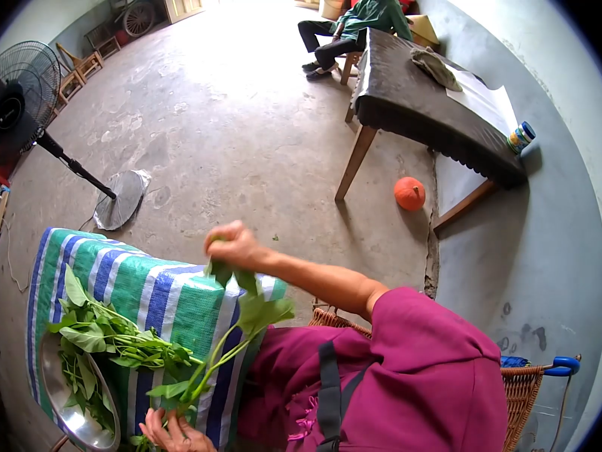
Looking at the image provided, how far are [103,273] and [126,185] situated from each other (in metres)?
0.967

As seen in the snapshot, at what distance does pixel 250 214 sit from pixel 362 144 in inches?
24.72

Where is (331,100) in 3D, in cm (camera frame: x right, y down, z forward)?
(22.5, -89.3, 145.5)

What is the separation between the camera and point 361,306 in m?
0.351

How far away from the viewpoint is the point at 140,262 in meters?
0.432

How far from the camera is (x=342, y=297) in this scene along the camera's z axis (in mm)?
350

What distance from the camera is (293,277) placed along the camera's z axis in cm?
34.9

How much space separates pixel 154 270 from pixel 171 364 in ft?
0.692

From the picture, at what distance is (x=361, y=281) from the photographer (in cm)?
36.4

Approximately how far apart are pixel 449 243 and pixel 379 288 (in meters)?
0.907

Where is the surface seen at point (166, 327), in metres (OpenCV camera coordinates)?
(-0.276, 0.207, 0.382)

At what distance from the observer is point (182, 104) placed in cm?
136.5

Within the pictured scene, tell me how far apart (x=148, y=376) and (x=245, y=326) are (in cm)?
28.8

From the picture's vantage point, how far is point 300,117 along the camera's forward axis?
1.369 meters

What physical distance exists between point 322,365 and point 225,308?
0.215 m

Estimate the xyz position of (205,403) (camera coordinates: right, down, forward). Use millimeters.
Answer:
(-195, 365, 340)

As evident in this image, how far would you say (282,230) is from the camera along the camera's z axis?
1097 millimetres

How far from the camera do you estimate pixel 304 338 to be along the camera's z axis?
0.454 m
